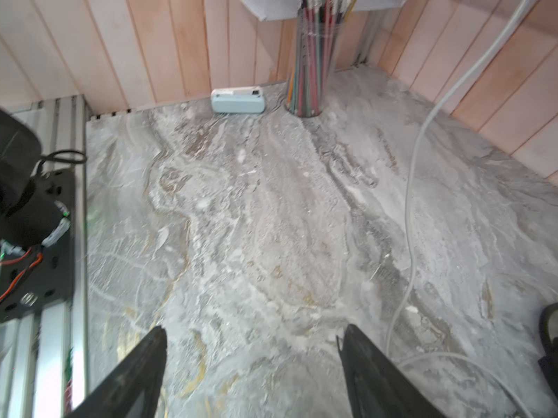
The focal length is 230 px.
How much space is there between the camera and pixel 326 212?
349 millimetres

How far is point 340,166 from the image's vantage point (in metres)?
0.410

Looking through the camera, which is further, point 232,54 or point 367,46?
point 367,46

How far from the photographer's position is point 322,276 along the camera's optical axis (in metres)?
0.292

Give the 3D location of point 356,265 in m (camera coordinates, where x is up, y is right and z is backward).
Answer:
(-0.066, 0.095, -0.307)

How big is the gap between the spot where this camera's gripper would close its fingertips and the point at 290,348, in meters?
0.172

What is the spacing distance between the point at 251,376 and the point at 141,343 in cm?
18.5

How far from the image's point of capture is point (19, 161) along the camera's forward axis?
0.190m

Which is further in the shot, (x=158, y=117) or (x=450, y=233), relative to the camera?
(x=158, y=117)

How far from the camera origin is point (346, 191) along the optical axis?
1.239 ft

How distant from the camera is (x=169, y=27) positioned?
44.3cm

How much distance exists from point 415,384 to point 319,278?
123 mm

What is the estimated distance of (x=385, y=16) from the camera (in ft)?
2.075

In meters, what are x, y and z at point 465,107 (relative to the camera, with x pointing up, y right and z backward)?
(0.207, 0.400, -0.552)

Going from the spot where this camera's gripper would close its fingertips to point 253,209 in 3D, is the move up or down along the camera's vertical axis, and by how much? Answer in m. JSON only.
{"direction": "up", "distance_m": 0.048}

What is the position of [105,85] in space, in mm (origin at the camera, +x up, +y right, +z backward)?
(246, -368, -454)

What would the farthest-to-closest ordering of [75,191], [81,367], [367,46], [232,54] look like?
[367,46]
[232,54]
[75,191]
[81,367]

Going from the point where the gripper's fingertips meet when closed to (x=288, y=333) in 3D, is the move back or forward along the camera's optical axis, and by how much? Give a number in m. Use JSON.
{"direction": "forward", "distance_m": 0.156}

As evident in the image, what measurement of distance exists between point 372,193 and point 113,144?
0.436m

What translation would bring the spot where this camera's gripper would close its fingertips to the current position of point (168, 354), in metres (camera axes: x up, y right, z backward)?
(-0.086, -0.097, -0.128)

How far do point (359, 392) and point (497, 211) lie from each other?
427 mm

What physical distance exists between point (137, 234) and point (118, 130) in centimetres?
22.4

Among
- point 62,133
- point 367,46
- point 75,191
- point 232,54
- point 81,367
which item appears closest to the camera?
point 81,367

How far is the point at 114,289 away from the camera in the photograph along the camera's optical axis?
0.246 metres

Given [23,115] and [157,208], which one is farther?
[23,115]

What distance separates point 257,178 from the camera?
1.212 feet

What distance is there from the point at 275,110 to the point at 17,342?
48.8 cm
